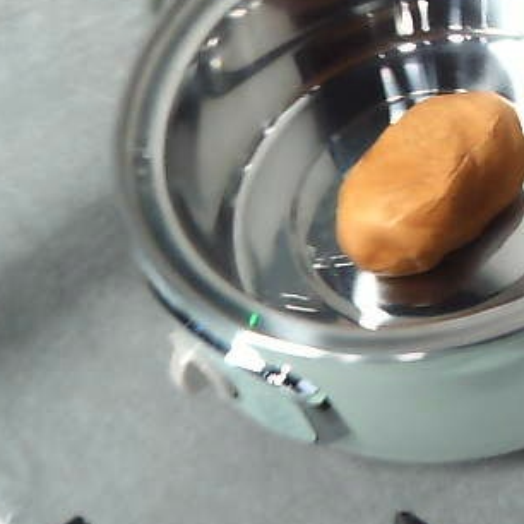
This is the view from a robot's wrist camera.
Is the width of the potato smaller than 10 centimeters? -> Yep.
answer left or right: which way must the potato move to be horizontally centred in the image? -> left
